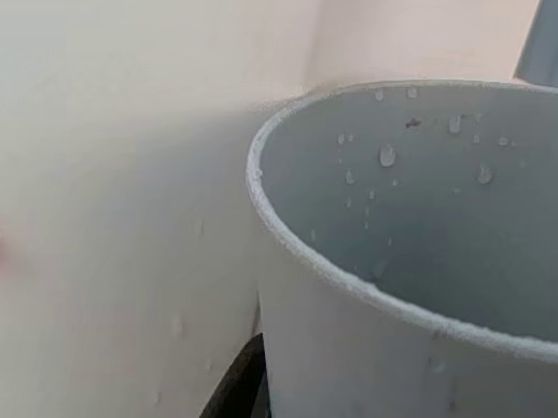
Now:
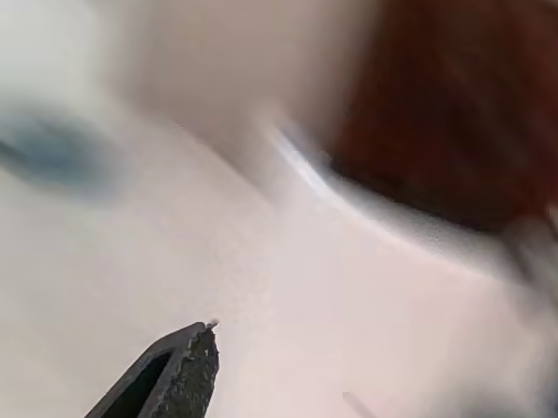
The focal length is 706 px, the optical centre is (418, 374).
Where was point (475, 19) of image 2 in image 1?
out of view
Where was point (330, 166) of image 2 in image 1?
out of view
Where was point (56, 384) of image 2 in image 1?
out of view
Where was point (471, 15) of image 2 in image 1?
out of view
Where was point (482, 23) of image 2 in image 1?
out of view
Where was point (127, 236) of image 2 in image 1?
out of view
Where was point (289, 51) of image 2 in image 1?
out of view
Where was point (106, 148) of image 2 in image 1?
out of view
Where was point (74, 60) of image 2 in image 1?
out of view
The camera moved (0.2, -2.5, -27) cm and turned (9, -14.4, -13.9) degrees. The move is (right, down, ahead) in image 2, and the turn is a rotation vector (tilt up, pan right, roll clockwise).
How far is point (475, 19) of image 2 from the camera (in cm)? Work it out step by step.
In image 1: out of view, so can't triangulate
Estimated depth ≈ 32.3 cm
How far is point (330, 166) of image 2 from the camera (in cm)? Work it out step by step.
In image 1: out of view, so can't triangulate
Estimated depth ≈ 36.9 cm
